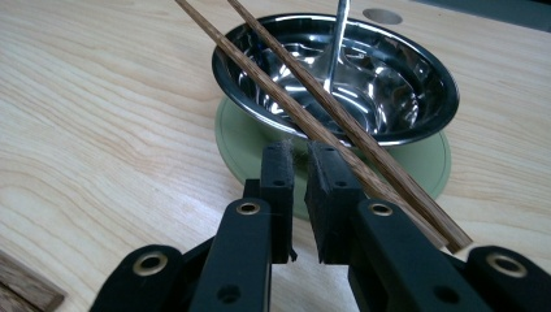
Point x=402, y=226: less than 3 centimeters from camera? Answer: no
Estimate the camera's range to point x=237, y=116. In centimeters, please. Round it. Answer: ~20 centimeters
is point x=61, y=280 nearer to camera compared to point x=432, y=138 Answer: yes
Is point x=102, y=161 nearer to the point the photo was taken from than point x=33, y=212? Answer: no
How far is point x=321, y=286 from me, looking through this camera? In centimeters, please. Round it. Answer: ~13 centimeters
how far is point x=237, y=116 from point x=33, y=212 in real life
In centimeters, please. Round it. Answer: ~12 centimeters
